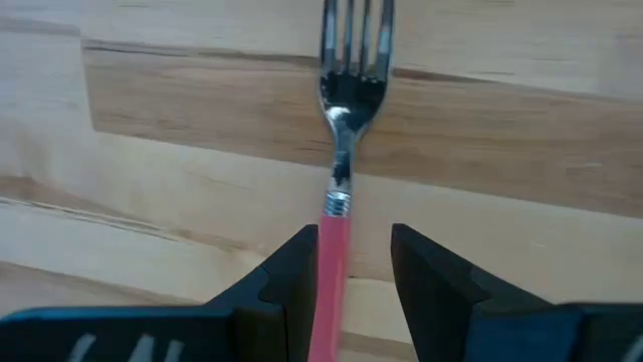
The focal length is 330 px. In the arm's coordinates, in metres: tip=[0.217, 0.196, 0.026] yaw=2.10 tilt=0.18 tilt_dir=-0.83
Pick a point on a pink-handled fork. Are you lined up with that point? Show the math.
Pink-handled fork: pixel (354, 81)
Going straight down, the gripper lands at: (363, 197)
Gap right in the picture ≈ -0.006 m
Gap up in the picture ≈ 0.047 m
Picture right, in the arm's axes = (cos(yaw), sin(yaw)) = (cos(2.10), sin(2.10)) = (-0.505, 0.863)
Picture up, in the arm's axes = (-sin(yaw), cos(yaw)) = (-0.863, -0.505)
Move = gap right × picture right + gap up × picture up = -0.006 × (-0.505, 0.863) + 0.047 × (-0.863, -0.505) = (-0.038, -0.029) m
Target = tip + move = (0.217, 0.196) + (-0.038, -0.029) = (0.179, 0.167) m
Distance to move = √((-0.038)² + (-0.029)²) = 0.048 m
Lined up (within 0.02 m)? 0.048 ≥ 0.02, so no
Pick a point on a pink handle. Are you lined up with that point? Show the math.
Pink handle: pixel (334, 241)
Going straight down, the gripper lands at: (363, 197)
Gap right in the picture ≈ -0.011 m
Gap up in the picture ≈ -0.015 m
Picture right, in the arm's axes = (cos(yaw), sin(yaw)) = (cos(2.10), sin(2.10)) = (-0.505, 0.863)
Picture up, in the arm's axes = (-sin(yaw), cos(yaw)) = (-0.863, -0.505)
Move = gap right × picture right + gap up × picture up = -0.011 × (-0.505, 0.863) + (-0.015) × (-0.863, -0.505) = (0.018, -0.002) m
Target = tip + move = (0.217, 0.196) + (0.018, -0.002) = (0.235, 0.194) m
Distance to move = √(0.018² + (-0.002)²) = 0.018 m
Lined up (within 0.02 m)? 0.018 < 0.02, so yes
